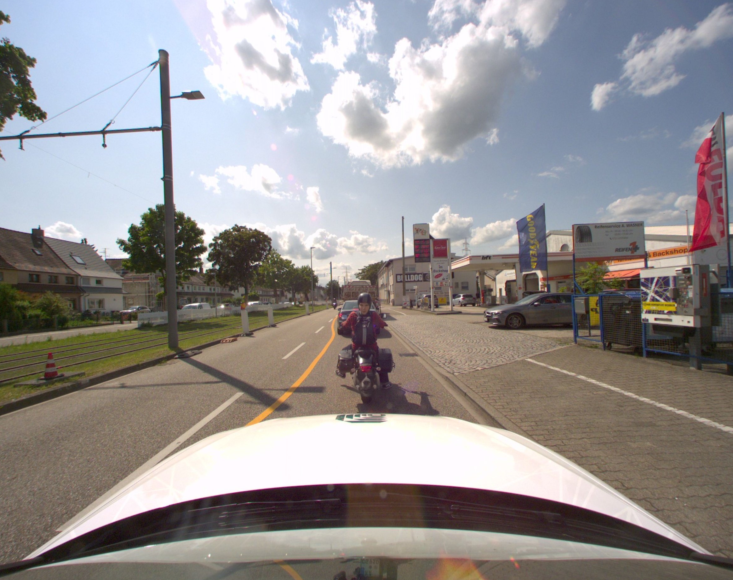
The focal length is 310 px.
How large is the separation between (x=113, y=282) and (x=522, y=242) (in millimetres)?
48953

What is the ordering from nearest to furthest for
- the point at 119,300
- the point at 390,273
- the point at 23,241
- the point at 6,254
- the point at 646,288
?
1. the point at 646,288
2. the point at 6,254
3. the point at 23,241
4. the point at 119,300
5. the point at 390,273

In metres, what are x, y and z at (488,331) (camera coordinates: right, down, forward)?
(4.56, 1.56, 11.69)

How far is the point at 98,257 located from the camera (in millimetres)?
41894

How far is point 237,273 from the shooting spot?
3790cm

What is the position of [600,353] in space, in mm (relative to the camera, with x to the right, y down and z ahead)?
(5256, 1409, 7034)

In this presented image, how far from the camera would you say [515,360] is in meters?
6.73

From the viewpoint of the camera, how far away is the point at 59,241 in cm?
3786

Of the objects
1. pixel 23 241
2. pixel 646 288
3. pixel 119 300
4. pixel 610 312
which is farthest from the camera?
pixel 119 300

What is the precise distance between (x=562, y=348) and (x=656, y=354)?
1.82 m

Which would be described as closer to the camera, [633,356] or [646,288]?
[646,288]

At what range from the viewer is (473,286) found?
198 feet

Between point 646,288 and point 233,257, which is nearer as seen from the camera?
point 646,288

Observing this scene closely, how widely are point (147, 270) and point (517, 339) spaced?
25.3 m

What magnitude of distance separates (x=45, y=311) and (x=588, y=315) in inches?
1329

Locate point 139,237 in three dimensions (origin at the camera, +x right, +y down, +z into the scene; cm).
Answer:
(-1756, -401, 2305)

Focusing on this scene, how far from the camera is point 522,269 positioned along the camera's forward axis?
1708 centimetres

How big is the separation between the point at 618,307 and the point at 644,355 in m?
1.13

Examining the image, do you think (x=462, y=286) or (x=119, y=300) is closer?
(x=119, y=300)

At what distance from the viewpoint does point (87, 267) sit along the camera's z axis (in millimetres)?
38112

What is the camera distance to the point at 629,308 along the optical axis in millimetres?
6841

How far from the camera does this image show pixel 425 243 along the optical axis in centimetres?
2588

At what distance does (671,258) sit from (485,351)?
79.3 feet
